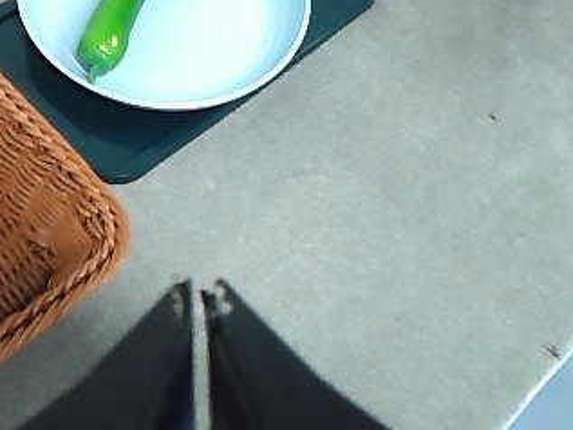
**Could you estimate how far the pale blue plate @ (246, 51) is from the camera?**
Approx. 56.1 centimeters.

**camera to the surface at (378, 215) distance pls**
Approx. 52.3 centimeters.

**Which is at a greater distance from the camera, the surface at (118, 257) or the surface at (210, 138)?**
The surface at (210, 138).

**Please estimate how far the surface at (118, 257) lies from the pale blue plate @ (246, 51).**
Approx. 20.9 centimeters.

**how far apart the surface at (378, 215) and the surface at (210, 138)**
Approx. 11.7 centimeters.

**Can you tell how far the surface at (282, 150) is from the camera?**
Approx. 53.3 centimeters.

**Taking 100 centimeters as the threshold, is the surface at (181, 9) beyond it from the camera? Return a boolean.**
False

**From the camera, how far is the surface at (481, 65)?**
Approx. 59.6 centimeters.

